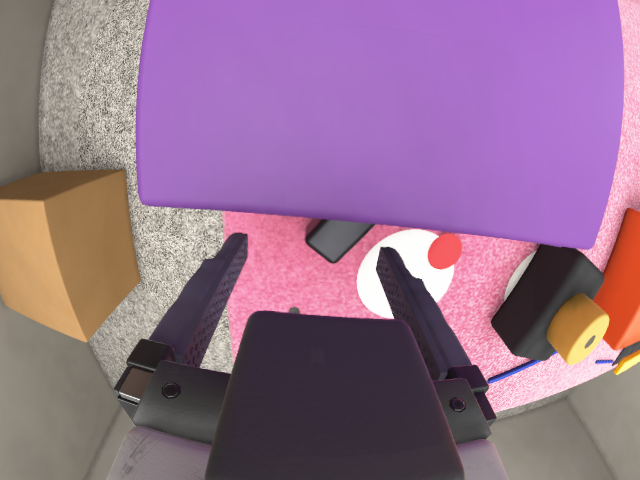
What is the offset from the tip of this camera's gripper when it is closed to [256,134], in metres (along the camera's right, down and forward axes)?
(-0.012, -0.033, -0.105)

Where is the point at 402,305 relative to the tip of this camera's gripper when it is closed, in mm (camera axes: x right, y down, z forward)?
(41, 22, -50)

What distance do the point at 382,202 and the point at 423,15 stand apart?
53 mm

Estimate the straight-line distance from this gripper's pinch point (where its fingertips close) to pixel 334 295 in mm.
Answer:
82

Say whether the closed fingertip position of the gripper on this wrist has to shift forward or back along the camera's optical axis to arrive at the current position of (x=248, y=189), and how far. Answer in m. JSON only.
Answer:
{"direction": "back", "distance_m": 0.099}

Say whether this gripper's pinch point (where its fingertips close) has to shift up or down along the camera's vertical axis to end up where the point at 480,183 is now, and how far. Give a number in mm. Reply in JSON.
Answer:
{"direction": "up", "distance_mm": 24}

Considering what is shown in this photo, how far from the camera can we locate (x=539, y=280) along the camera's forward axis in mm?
206

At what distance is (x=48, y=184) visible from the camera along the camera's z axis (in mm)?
636

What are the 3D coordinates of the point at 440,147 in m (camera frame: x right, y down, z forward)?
(0.032, -0.024, 0.065)

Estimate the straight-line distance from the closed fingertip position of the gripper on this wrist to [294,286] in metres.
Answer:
0.074

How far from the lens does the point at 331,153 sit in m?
0.066

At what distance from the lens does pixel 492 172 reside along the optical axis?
2.66 inches

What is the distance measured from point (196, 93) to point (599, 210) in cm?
15.1

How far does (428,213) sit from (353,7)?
0.192ft

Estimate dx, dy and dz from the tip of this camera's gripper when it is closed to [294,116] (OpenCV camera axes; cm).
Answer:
(-0.2, -3.7, -10.6)

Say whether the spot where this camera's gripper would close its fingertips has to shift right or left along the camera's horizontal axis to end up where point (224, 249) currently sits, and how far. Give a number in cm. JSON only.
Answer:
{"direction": "left", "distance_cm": 4.6}

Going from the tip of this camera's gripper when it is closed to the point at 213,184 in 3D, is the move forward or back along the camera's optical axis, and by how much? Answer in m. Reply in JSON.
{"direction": "back", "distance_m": 0.100}

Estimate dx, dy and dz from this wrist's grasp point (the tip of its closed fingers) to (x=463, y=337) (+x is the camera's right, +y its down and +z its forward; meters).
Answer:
(0.164, 0.101, 0.097)

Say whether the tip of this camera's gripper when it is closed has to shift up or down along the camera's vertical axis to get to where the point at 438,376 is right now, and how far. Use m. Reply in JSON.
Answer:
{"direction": "down", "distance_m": 0.037}

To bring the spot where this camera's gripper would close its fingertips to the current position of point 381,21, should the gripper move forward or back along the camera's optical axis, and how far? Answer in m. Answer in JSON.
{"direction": "back", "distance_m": 0.116}
